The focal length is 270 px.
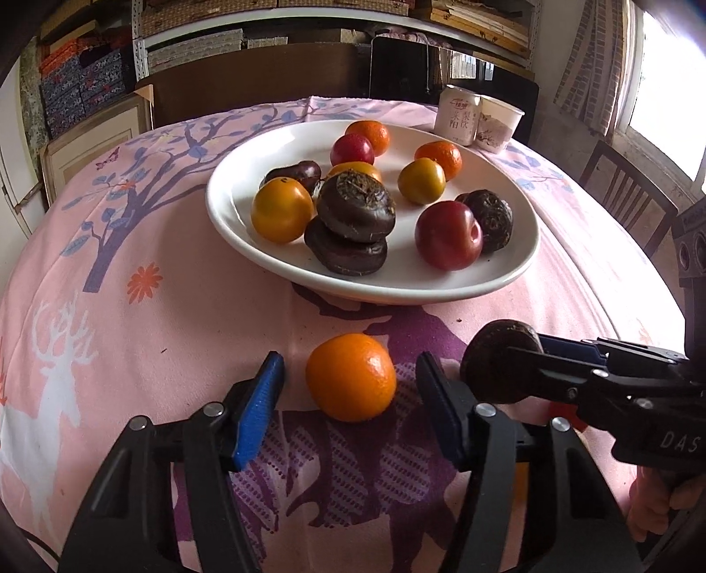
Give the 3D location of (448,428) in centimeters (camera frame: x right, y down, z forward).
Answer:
(3.1, 4.3, 7.3)

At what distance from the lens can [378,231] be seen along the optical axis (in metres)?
0.128

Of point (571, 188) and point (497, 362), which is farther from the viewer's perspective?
point (571, 188)

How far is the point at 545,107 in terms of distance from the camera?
92.5 centimetres

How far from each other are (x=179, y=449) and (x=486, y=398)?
122 mm

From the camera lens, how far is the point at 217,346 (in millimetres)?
127

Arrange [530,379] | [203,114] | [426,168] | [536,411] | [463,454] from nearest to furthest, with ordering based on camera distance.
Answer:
[463,454]
[530,379]
[536,411]
[426,168]
[203,114]

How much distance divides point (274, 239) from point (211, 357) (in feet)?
0.245

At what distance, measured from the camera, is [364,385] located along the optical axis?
9.4 cm

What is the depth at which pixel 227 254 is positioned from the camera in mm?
167

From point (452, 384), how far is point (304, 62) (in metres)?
1.142

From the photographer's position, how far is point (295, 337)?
0.135 metres

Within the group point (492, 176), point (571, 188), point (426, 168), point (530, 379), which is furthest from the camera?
point (571, 188)

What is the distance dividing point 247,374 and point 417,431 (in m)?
0.084

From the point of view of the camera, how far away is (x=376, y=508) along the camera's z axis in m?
0.086

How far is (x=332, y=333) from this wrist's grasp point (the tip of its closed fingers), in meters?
0.017

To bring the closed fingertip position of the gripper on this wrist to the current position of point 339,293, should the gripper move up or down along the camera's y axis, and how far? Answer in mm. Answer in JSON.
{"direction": "up", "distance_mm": 33}

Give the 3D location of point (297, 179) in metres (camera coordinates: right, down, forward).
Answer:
(-0.033, -0.071, 0.161)

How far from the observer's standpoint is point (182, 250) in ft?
0.547

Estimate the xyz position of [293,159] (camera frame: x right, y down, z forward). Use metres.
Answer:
(-0.054, -0.127, 0.238)

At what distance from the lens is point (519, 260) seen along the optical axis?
0.456 feet

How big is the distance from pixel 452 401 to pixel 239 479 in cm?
9.3

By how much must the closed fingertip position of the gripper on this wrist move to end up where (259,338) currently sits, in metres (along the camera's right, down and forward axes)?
(-0.046, -0.010, 0.002)

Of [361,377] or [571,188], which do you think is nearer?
[361,377]

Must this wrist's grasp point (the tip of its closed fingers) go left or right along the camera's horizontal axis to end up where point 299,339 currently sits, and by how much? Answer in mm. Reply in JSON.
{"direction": "left", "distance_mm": 25}

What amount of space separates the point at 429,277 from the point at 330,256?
60 millimetres

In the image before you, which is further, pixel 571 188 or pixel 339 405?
pixel 571 188
